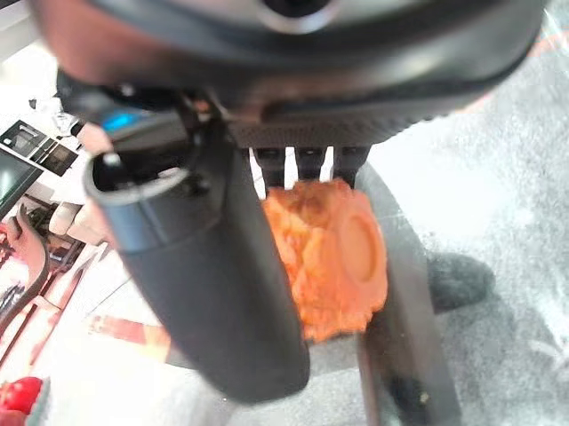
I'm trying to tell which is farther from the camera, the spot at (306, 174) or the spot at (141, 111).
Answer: The spot at (306, 174) is further.
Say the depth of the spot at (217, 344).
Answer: I'd say 62 mm.
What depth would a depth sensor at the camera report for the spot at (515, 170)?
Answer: 138 mm from the camera.
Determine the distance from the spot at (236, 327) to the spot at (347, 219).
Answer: My estimate is 65 mm.
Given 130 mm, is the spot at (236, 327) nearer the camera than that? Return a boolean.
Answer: true
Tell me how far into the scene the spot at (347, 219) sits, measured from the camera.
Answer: About 109 mm from the camera.
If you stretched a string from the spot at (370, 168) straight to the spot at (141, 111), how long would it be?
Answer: It's about 198 mm.
